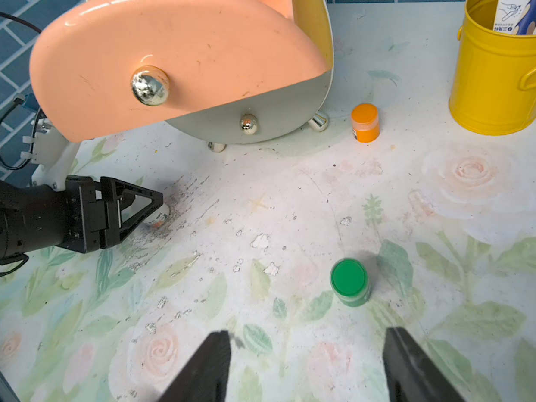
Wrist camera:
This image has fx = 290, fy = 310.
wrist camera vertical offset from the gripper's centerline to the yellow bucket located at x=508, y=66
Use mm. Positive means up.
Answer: 53
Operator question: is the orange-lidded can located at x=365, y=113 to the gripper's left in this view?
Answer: No.
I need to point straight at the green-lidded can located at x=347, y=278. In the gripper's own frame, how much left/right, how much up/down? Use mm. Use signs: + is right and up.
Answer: 42, -102
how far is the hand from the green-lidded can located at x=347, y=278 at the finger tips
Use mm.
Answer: 170
